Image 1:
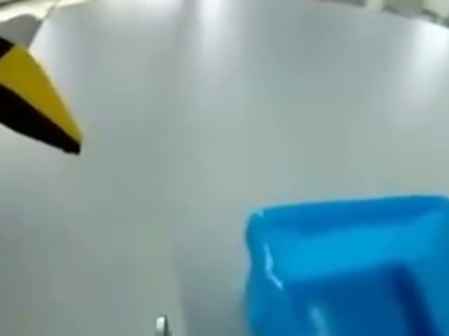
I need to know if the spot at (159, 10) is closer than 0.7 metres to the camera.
Yes
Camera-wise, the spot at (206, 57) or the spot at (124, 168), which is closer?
Between the spot at (206, 57) and the spot at (124, 168), the lens is nearest to the spot at (124, 168).
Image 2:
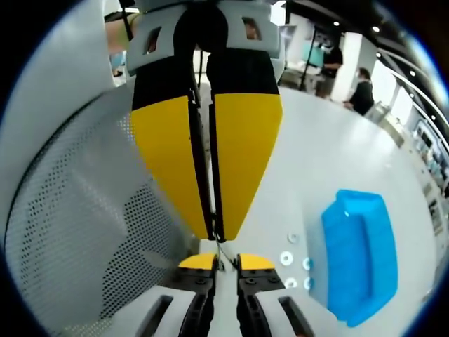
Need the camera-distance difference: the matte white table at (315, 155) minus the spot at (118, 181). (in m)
The matte white table at (315, 155) is farther from the camera than the spot at (118, 181) by 0.126 metres.
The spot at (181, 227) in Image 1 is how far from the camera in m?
The spot at (181, 227) in Image 1 sits 0.199 metres from the camera.
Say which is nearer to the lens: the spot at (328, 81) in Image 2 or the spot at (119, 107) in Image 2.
Comparing the spot at (328, 81) in Image 2 with the spot at (119, 107) in Image 2, the nearer to the camera is the spot at (119, 107) in Image 2.
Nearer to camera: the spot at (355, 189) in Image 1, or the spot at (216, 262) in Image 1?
Of the spot at (355, 189) in Image 1 and the spot at (216, 262) in Image 1, the one in front from the camera's view is the spot at (216, 262) in Image 1.
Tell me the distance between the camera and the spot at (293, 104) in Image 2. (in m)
The spot at (293, 104) in Image 2 has a depth from the camera of 0.415 metres.
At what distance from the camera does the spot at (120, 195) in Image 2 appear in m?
In camera coordinates, the spot at (120, 195) in Image 2 has a depth of 0.135 metres.
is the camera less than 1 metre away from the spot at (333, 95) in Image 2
No
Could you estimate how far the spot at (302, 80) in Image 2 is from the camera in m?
Relative to the camera, the spot at (302, 80) in Image 2 sits at a depth of 1.293 metres.
